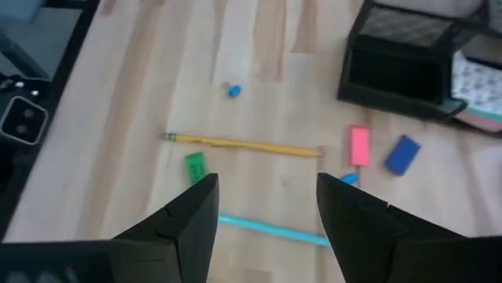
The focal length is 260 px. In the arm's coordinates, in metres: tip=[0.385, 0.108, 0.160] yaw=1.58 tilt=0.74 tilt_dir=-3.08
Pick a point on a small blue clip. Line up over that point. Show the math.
Small blue clip: at (232, 90)
Spot straight below the gripper: (266, 218)
Offset right in the picture ≈ -0.039 m
Offset up in the picture ≈ 0.150 m
Picture right, in the arm's axes = (cos(yaw), sin(yaw)) = (cos(1.58), sin(1.58)) = (-0.009, 1.000)
Picture up, in the arm's axes = (-sin(yaw), cos(yaw)) = (-1.000, -0.009)
Move = offset right × picture right + offset up × picture up = -0.039 × (-0.009, 1.000) + 0.150 × (-1.000, -0.009) = (-0.150, -0.040) m
Goal = tip + move = (0.385, 0.108) + (-0.150, -0.040) = (0.235, 0.068) m
Length of the move = √((-0.150)² + (-0.040)²) = 0.155 m
Lined up already (within 0.02 m)? 0.155 ≥ 0.02, so no
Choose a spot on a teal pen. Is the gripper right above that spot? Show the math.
Teal pen: at (270, 229)
Spot straight below the gripper: (266, 218)
Offset right in the picture ≈ 0.004 m
Offset up in the picture ≈ -0.011 m
Picture right, in the arm's axes = (cos(yaw), sin(yaw)) = (cos(1.58), sin(1.58)) = (-0.009, 1.000)
Picture up, in the arm's axes = (-sin(yaw), cos(yaw)) = (-1.000, -0.009)
Move = offset right × picture right + offset up × picture up = 0.004 × (-0.009, 1.000) + (-0.011) × (-1.000, -0.009) = (0.011, 0.004) m
Goal = tip + move = (0.385, 0.108) + (0.011, 0.004) = (0.396, 0.112) m
Length of the move = √(0.011² + 0.004²) = 0.012 m
Lined up (within 0.02 m)? 0.012 < 0.02, so yes
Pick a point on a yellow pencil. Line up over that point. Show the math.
Yellow pencil: at (244, 145)
Spot straight below the gripper: (266, 218)
Offset right in the picture ≈ -0.023 m
Offset up in the picture ≈ 0.078 m
Picture right, in the arm's axes = (cos(yaw), sin(yaw)) = (cos(1.58), sin(1.58)) = (-0.009, 1.000)
Picture up, in the arm's axes = (-sin(yaw), cos(yaw)) = (-1.000, -0.009)
Move = offset right × picture right + offset up × picture up = -0.023 × (-0.009, 1.000) + 0.078 × (-1.000, -0.009) = (-0.078, -0.024) m
Goal = tip + move = (0.385, 0.108) + (-0.078, -0.024) = (0.307, 0.084) m
Length of the move = √((-0.078)² + (-0.024)²) = 0.082 m
Lined up already (within 0.02 m)? 0.082 ≥ 0.02, so no
